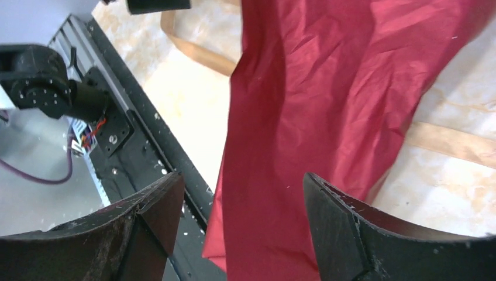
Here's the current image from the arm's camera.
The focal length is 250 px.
> Which side of the frame, left or right, would you cut away to lose the tan ribbon near [207, 58] while keeping the tan strip near [458, 144]?
left
> If the tan strip near [458, 144] and the tan ribbon near [207, 58] were lined up directly in front of the lens without changing how far each is from it, which would stay fully visible, the tan strip near [458, 144] or the tan ribbon near [207, 58]?
the tan strip
> If y counts upward from the bottom of the image, does max(y of the tan ribbon near [207, 58], y of the tan strip near [458, 144]) equal the y of the tan ribbon near [207, 58]?
yes
> If someone said the camera shows the tan ribbon near [207, 58] on the gripper's right, would you disagree or agree?
disagree
> Which side edge of the image is the tan strip near [458, 144] not close to, left or right?
left
> Trimming the image upward from its lower edge, which of the tan ribbon near [207, 58] or the tan strip near [458, 144] is the last to be trimmed off?
the tan ribbon
